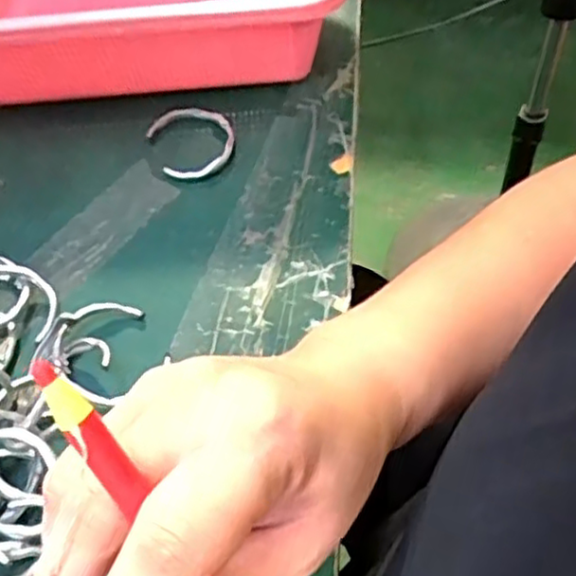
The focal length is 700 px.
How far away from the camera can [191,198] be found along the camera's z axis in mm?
452

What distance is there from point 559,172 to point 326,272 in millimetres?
141

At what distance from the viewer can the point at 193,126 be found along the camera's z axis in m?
0.49

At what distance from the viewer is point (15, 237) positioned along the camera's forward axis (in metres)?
0.44

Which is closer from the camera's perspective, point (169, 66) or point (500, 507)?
point (500, 507)

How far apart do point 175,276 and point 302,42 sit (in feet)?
0.59

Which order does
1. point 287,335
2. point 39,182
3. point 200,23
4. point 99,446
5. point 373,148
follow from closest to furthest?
point 99,446 → point 287,335 → point 200,23 → point 39,182 → point 373,148

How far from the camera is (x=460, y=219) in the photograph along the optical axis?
4.390ft

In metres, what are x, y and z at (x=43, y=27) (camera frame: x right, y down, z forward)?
(-0.153, -0.164, 0.436)

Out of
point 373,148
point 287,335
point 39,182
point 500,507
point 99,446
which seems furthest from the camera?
point 373,148

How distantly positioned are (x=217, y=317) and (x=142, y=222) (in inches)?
3.62

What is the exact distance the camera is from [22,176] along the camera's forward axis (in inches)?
19.01

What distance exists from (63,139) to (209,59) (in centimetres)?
12.4

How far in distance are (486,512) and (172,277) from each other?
0.26m

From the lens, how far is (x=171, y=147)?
19.13 inches

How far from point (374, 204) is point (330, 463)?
129.8cm

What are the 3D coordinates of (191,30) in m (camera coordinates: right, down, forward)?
(-0.061, -0.163, 0.437)

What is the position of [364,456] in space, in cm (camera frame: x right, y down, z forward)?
(2.2, 4.9, 20.7)

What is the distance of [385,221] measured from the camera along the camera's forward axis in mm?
1468

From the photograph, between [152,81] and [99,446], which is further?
[152,81]

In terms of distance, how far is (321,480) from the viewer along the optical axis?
0.19 m

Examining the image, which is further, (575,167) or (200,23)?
(200,23)

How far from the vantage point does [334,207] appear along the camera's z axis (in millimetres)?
444
